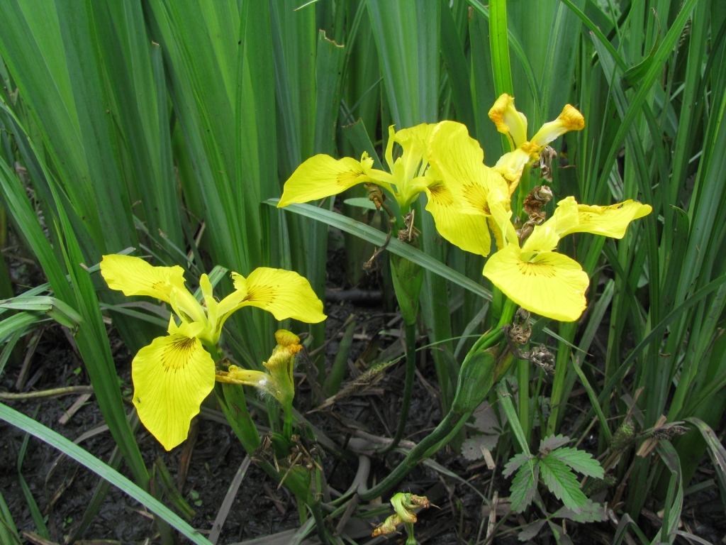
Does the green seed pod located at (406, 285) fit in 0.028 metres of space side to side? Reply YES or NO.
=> YES
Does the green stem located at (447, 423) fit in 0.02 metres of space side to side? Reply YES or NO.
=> YES
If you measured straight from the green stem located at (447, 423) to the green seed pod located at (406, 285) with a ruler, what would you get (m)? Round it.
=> 0.06
